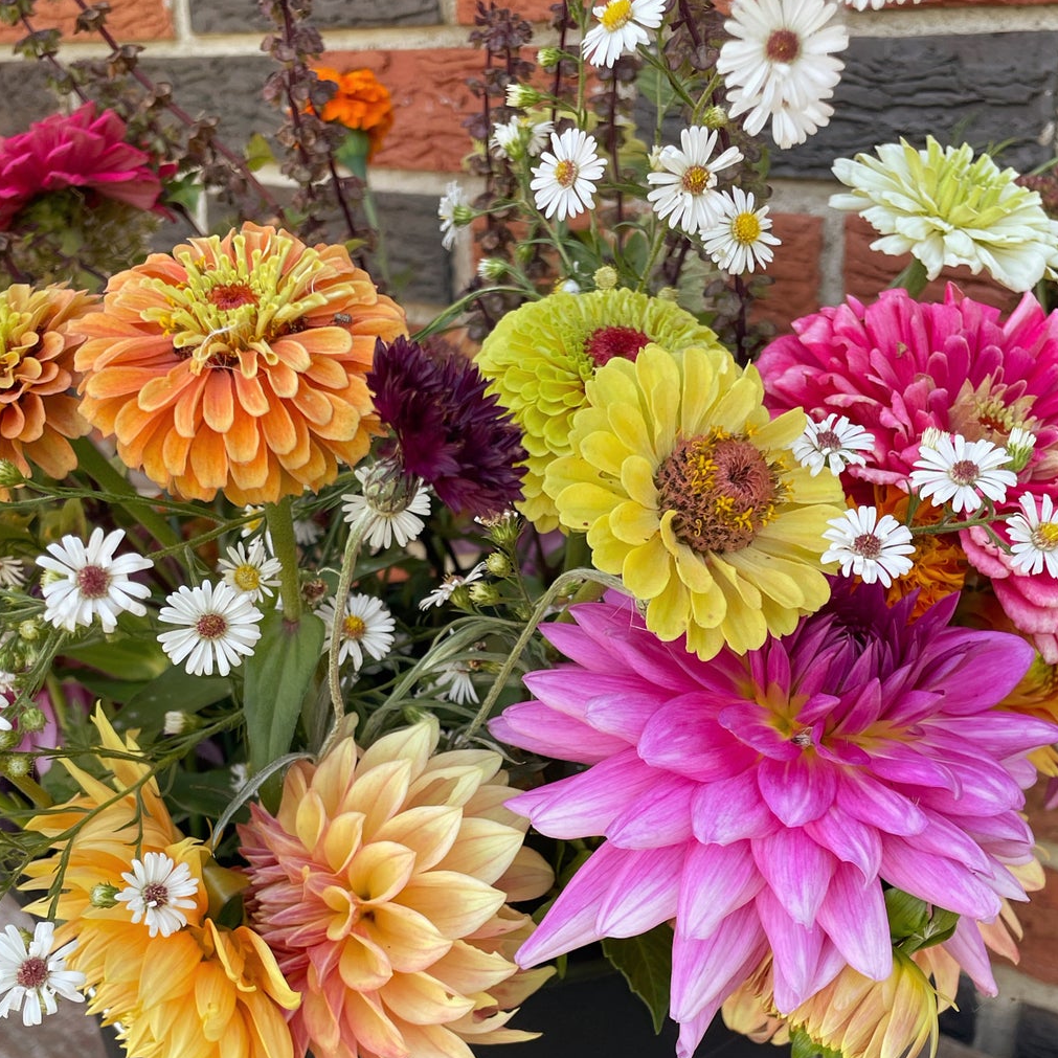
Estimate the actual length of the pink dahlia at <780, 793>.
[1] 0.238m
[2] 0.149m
[2]
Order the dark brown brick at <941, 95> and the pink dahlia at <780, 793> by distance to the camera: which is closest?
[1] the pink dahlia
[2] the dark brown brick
[1]
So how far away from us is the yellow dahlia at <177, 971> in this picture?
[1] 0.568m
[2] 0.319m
[1]
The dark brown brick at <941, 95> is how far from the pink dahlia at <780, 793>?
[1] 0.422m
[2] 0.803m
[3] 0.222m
[1]
